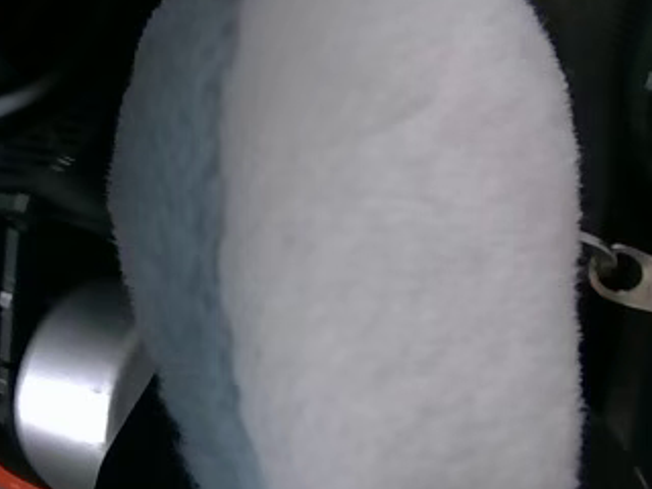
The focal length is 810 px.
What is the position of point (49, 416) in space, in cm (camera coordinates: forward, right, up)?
(27.4, -9.6, -6.0)

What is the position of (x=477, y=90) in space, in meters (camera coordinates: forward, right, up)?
(0.061, 0.011, 0.012)

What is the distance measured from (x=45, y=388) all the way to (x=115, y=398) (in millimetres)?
28

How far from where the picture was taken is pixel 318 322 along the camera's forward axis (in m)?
0.057

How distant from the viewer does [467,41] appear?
0.201ft

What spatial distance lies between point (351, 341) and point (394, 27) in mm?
23

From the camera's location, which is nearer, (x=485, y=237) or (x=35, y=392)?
(x=485, y=237)

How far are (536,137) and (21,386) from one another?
0.837 feet

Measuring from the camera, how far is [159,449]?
7.0 centimetres

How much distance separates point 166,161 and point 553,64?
33mm

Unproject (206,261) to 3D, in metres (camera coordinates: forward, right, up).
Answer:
(0.059, -0.009, -0.001)

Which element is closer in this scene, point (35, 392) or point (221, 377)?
point (221, 377)

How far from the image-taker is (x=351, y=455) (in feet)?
0.187

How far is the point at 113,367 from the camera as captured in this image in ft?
0.883

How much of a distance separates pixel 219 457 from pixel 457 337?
2.0cm

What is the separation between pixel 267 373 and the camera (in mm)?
57

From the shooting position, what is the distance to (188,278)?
0.060 meters

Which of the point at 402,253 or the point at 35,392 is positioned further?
the point at 35,392

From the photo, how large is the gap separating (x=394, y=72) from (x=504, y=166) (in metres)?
0.011

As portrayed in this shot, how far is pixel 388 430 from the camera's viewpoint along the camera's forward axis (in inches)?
2.28

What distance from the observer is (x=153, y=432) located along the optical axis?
0.072m
